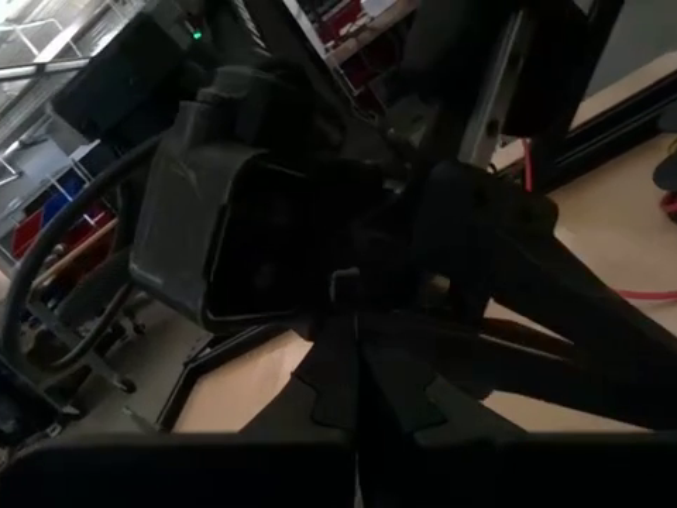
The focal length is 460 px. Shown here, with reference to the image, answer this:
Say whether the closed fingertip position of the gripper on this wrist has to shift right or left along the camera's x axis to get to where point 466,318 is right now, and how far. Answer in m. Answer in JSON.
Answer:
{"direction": "right", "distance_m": 0.029}

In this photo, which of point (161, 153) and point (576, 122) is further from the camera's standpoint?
point (576, 122)

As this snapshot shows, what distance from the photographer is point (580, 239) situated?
0.387 m

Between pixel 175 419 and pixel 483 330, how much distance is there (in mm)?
538

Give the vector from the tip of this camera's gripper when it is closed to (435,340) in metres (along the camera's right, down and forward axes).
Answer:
(0.021, 0.003, 0.013)

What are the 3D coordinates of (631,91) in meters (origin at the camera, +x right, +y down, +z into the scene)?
(0.330, -0.184, 0.528)

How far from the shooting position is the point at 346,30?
2434mm

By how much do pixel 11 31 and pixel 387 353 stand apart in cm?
511.3

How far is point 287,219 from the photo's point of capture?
12.7 centimetres

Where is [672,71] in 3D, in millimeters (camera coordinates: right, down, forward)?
(365, -200, 515)

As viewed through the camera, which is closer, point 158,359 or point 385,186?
point 385,186

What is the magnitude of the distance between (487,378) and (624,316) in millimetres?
35

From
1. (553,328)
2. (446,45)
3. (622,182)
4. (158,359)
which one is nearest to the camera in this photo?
(553,328)

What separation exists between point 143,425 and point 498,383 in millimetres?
539

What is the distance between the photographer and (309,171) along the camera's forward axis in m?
0.130

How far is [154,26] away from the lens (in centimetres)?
14.8

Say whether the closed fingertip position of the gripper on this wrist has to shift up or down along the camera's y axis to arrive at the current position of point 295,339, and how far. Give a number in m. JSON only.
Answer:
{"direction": "down", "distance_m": 0.083}

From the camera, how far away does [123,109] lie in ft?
0.512

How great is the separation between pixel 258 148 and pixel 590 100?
1.913 ft

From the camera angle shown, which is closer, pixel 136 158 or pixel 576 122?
pixel 136 158

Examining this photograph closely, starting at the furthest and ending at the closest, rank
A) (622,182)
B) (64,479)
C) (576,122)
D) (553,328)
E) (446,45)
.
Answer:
1. (576,122)
2. (622,182)
3. (446,45)
4. (553,328)
5. (64,479)

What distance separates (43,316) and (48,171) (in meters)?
2.399

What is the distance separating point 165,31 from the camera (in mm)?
149

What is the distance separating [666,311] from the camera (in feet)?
0.937

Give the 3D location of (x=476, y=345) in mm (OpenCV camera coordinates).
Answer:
(35, 23, 118)

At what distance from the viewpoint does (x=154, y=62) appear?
0.496ft

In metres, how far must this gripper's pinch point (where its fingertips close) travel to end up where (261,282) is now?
0.032
